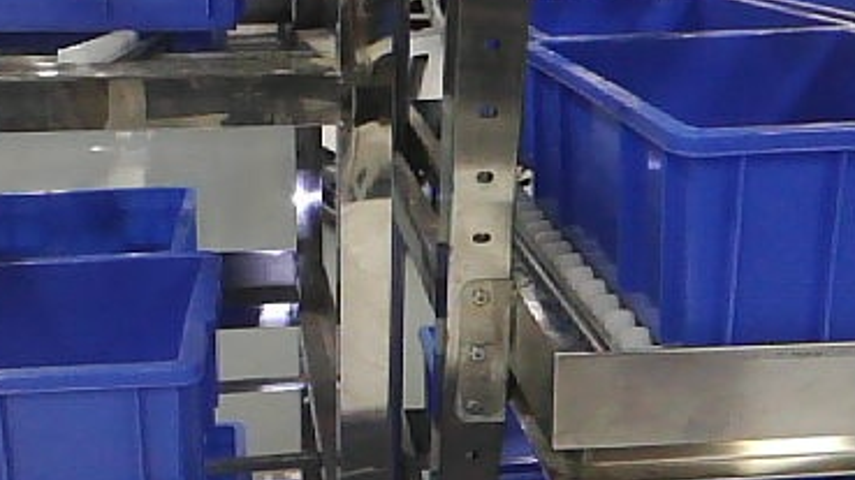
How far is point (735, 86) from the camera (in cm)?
118.1
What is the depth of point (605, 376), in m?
0.756
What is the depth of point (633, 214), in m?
0.860
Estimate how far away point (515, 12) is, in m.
0.778
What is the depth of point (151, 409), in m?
0.853
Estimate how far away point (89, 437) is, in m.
0.858
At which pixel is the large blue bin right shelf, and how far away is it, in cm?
(786, 179), 74.8 cm
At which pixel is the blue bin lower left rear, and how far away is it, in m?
(45, 223), 1.567 m
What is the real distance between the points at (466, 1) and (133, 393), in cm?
37.0
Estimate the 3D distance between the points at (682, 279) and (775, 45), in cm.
51.5
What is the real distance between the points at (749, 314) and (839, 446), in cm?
14.0
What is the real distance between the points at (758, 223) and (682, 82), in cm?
44.5
